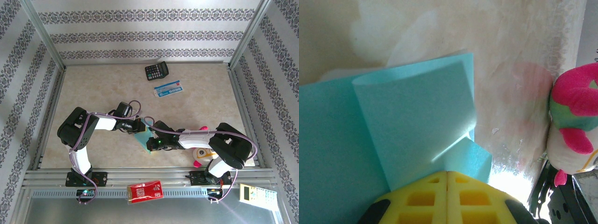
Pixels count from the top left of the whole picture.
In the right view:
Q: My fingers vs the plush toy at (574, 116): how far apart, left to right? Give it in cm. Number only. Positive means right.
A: +18.1
